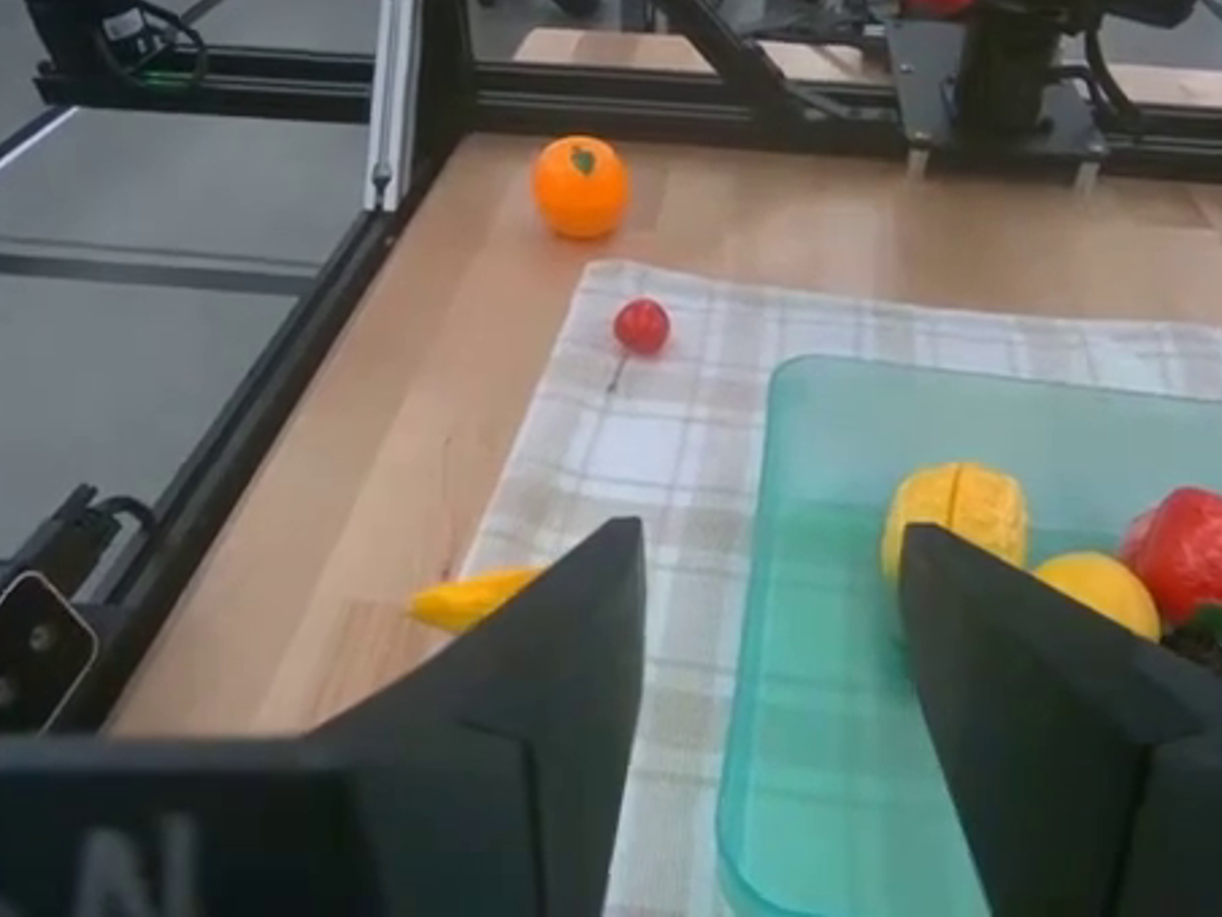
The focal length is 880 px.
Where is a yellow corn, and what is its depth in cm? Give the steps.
Position in the image: (958, 496)
Opposite edges: (886, 527), (1025, 510)
Span in the image = √((1025 - 886)² + (527 - 510)²) = 140 px
Physical span ≈ 4.7 cm
Distance = focal length · physical span / span in the image = 880 · 4.7 / 140 = 29.5 cm
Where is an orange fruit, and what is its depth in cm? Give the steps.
Position in the image: (579, 169)
Opposite edges: (581, 136), (581, 239)
Span in the image = 239 - 136 = 103 px
Physical span ≈ 5.4 cm
Distance = focal length · physical span / span in the image = 880 · 5.4 / 103 = 46.1 cm
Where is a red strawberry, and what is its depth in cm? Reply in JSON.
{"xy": [1204, 555], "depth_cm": 27.6}
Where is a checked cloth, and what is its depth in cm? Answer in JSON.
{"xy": [647, 453], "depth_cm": 36.8}
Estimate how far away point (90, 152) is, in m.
2.285
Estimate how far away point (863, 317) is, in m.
0.440
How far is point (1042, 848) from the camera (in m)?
0.074
